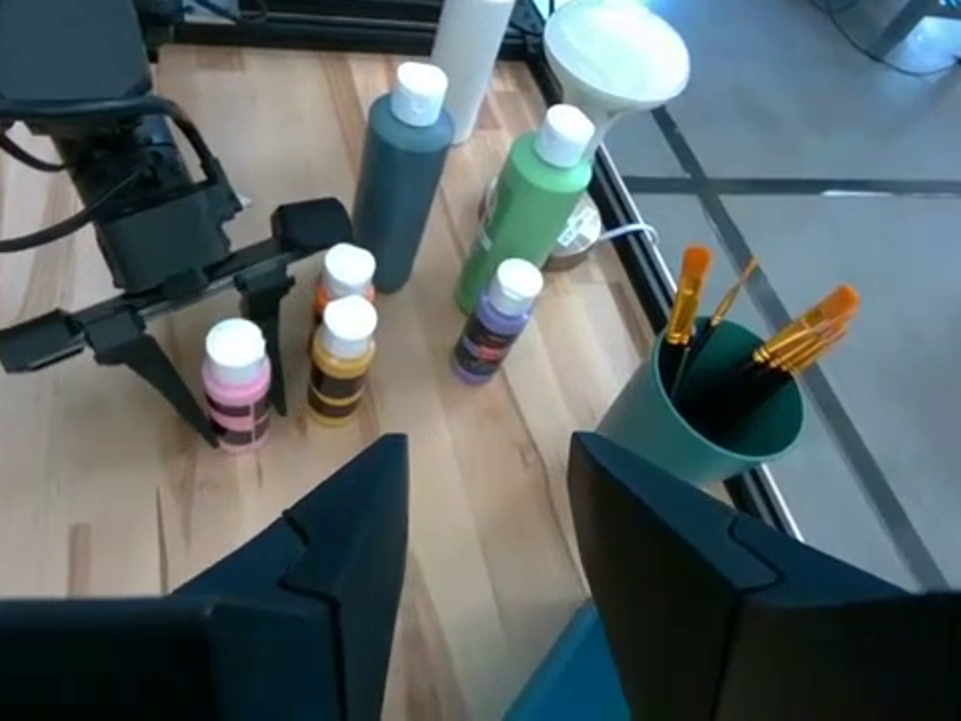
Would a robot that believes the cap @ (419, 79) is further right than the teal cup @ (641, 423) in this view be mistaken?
Yes.
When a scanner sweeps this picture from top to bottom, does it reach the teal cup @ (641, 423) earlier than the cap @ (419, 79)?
No.
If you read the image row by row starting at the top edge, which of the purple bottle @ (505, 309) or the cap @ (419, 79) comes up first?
The cap.
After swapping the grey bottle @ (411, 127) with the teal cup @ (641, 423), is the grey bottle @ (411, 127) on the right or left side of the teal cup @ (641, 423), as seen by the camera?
Right.
